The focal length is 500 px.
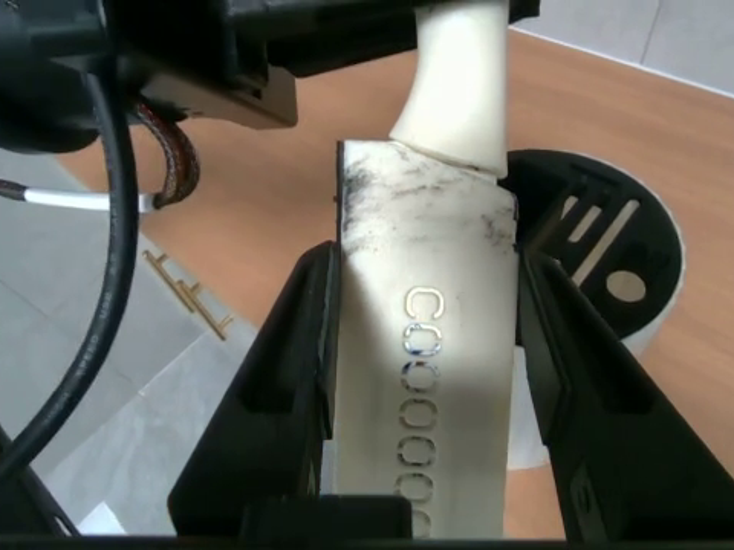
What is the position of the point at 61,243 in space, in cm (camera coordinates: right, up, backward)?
(-59.7, 6.1, -99.8)

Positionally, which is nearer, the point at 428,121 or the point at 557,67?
the point at 428,121

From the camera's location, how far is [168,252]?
0.609m

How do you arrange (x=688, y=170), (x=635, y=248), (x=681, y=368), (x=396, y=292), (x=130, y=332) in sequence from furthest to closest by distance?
1. (x=130, y=332)
2. (x=688, y=170)
3. (x=681, y=368)
4. (x=635, y=248)
5. (x=396, y=292)

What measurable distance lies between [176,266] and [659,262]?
52.4cm

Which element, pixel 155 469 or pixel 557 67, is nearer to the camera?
pixel 557 67

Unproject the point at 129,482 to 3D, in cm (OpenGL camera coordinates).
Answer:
(-59.8, -52.3, -127.6)

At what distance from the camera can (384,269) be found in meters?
0.132

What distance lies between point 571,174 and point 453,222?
20.7cm

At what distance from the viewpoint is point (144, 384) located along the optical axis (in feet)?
4.484

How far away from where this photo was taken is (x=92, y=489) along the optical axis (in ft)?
4.197

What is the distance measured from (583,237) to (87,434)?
4.532ft

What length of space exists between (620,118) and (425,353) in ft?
2.089

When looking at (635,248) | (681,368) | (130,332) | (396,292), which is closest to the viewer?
(396,292)

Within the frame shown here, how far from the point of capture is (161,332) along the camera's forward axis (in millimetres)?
1306

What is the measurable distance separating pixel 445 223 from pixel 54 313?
3.747 feet

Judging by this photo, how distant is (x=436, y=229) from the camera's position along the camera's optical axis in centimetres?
13.3

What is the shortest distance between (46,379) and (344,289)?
1217 mm

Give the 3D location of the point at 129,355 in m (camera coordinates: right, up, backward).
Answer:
(-0.594, -0.201, -1.270)

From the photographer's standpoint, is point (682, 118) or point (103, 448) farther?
point (103, 448)

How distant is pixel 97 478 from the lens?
1292 mm

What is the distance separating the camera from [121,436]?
1347 mm

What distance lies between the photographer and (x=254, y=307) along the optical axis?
53.9 centimetres
